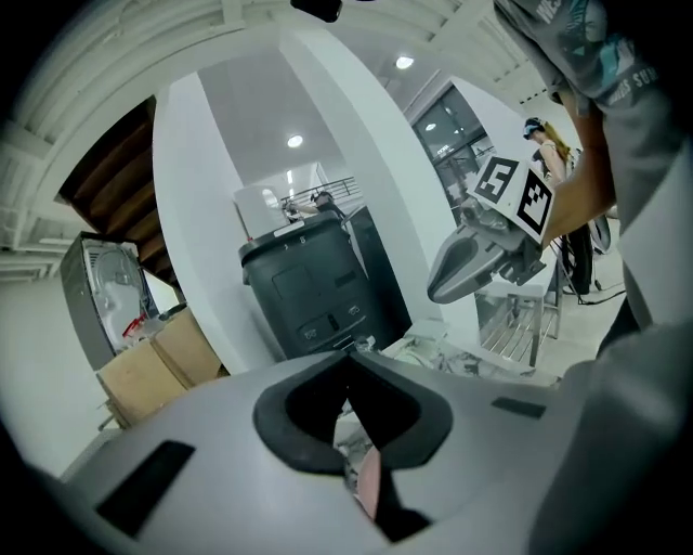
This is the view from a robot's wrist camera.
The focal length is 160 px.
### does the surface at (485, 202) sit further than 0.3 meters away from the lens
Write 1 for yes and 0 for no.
0

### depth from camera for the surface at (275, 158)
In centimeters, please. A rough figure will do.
330 centimeters

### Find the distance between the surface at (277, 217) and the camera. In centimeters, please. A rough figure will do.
162 centimeters

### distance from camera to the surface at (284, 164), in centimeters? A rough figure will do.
357 centimeters

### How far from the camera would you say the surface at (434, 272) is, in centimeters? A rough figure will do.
21 centimeters

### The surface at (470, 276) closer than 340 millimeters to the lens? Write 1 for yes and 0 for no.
1

